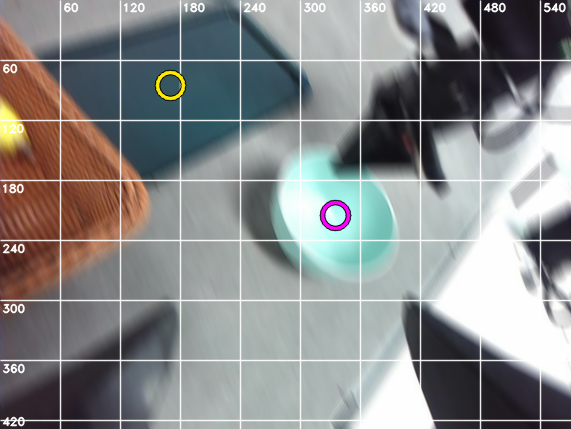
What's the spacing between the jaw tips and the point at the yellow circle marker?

36.7 centimetres.

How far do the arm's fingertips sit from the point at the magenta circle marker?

29.6 centimetres.

